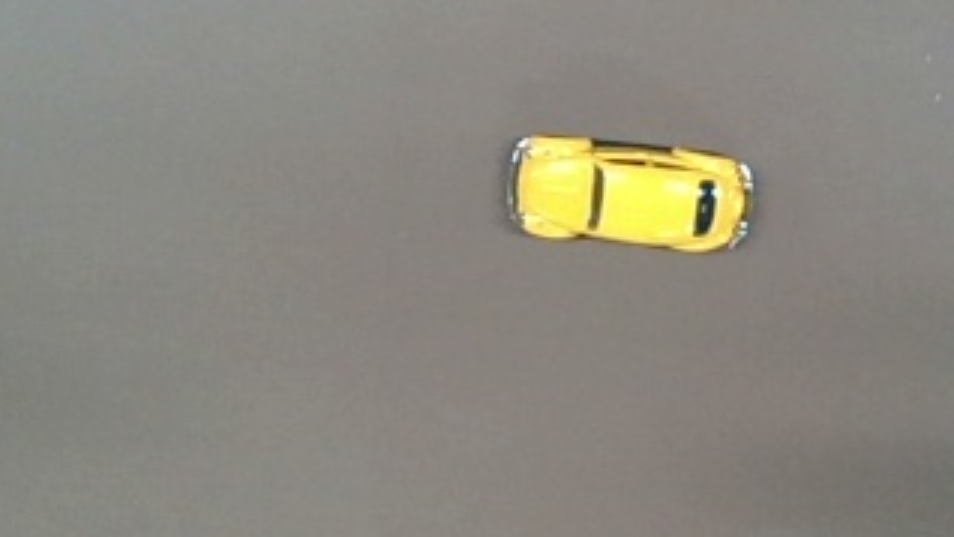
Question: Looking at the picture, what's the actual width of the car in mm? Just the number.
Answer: 44

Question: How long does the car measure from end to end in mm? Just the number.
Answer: 111

